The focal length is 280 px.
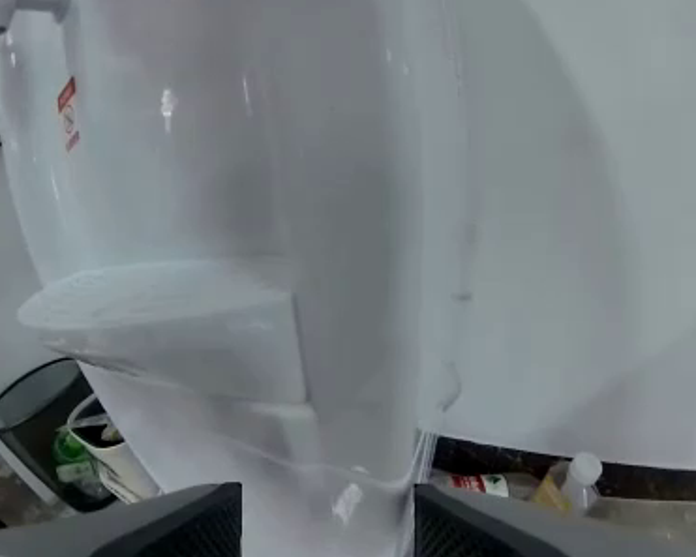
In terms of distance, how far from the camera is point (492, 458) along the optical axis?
1.282ft

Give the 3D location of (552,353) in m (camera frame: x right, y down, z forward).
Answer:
(0.245, 0.078, 0.293)

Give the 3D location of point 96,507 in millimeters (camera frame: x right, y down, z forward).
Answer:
(-517, 441, 326)

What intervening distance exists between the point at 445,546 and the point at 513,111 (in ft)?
1.073

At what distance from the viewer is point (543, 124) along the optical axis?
0.779 feet

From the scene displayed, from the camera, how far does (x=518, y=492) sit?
34.2 centimetres

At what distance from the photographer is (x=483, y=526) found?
5.2 centimetres

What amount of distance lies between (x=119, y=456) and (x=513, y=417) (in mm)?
554

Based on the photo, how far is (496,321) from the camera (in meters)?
0.308

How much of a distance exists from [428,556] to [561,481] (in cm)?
38.3

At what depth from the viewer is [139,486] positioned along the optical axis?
28.2 cm

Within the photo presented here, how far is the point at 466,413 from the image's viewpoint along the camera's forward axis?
356mm

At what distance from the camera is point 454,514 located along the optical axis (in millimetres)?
60

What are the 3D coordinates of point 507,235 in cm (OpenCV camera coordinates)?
(16.3, -4.9, 27.9)

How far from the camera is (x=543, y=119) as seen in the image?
23.6cm

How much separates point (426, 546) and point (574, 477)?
0.370m
